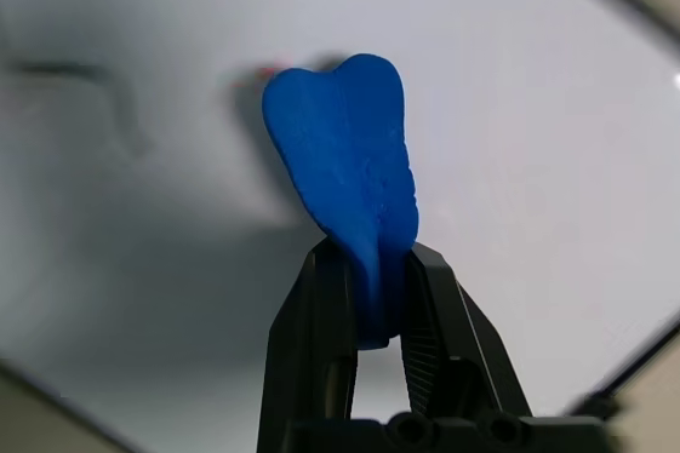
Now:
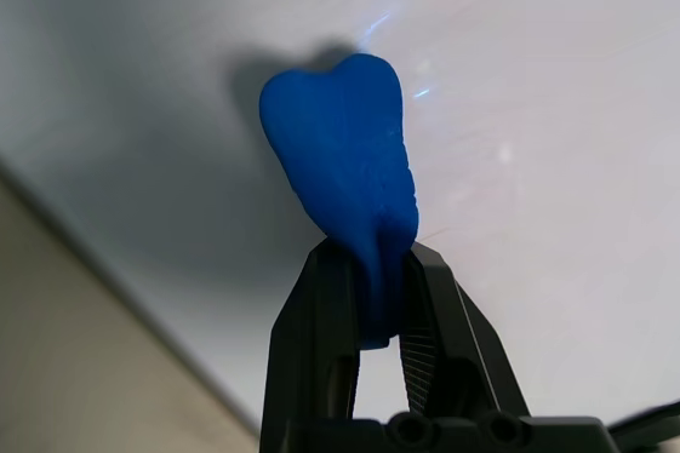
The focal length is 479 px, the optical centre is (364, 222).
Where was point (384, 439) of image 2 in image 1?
on the gripper
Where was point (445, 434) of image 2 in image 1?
on the gripper
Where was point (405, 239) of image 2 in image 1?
on the gripper
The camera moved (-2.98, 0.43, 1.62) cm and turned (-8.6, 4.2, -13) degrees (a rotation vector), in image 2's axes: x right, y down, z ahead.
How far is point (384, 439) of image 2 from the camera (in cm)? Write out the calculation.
Same point in image 1: it moves with the camera, so can't triangulate
Depth: about 6.4 cm
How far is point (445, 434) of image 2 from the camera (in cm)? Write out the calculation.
Same point in image 1: it moves with the camera, so can't triangulate
Depth: about 6.5 cm
